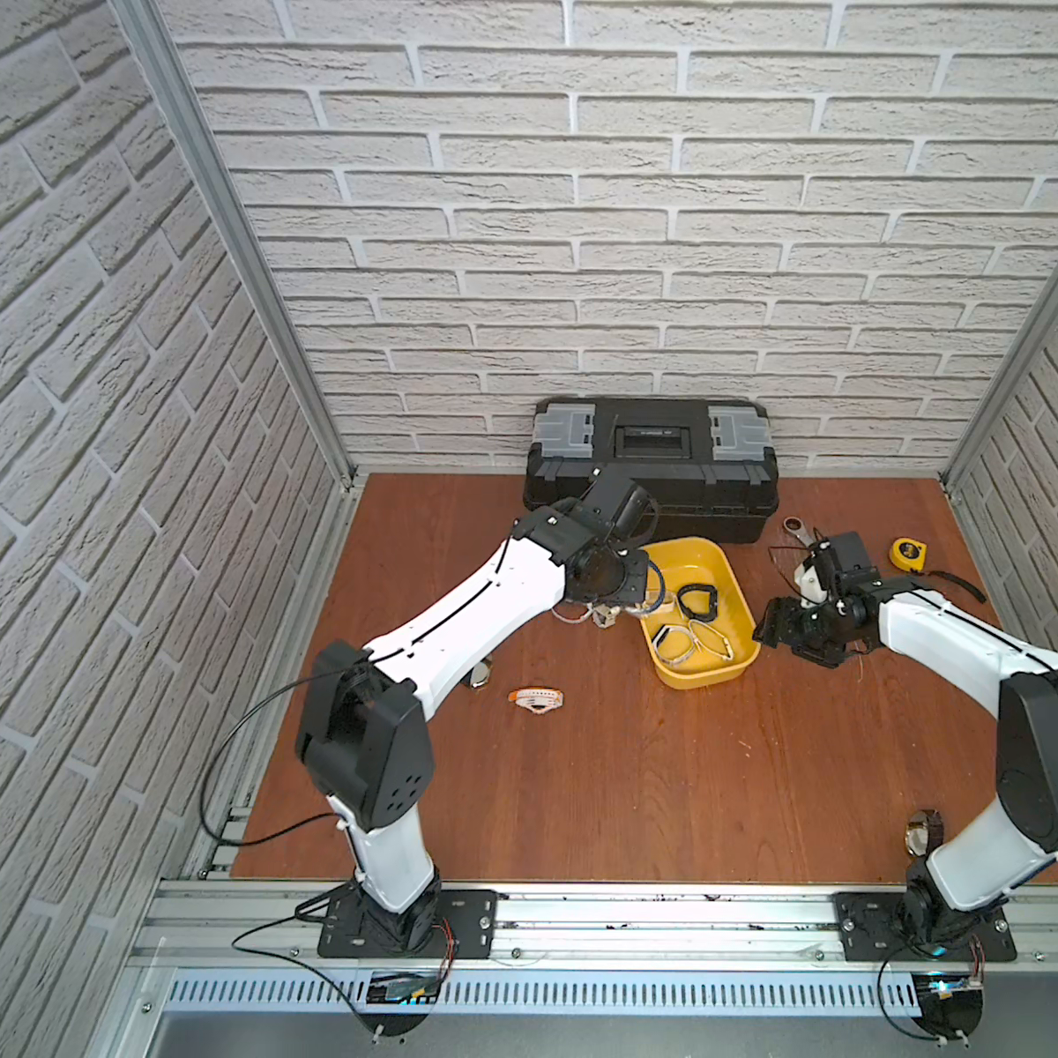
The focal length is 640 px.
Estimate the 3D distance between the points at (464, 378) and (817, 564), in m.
0.683
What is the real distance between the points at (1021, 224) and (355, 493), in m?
1.179
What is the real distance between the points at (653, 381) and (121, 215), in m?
0.743
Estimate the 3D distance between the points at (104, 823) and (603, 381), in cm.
89.6
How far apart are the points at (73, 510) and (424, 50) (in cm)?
63.6
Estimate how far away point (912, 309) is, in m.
1.009
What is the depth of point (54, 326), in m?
0.611
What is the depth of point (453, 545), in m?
1.130
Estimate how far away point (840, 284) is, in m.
0.980
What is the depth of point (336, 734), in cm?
49.2
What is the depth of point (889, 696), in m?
0.950
